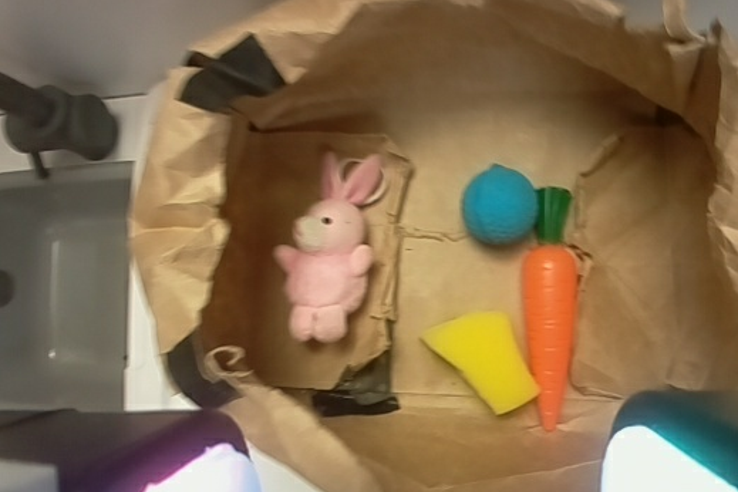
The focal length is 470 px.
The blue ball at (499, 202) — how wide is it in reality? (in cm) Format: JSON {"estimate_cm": 3.8}
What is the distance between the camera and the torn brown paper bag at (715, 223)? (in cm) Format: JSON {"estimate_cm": 16.3}
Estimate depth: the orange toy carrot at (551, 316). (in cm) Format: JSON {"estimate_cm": 24.0}
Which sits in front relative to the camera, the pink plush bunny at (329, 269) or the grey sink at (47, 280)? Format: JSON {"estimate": "pink plush bunny"}
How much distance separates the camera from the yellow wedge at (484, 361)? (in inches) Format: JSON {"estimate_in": 9.3}
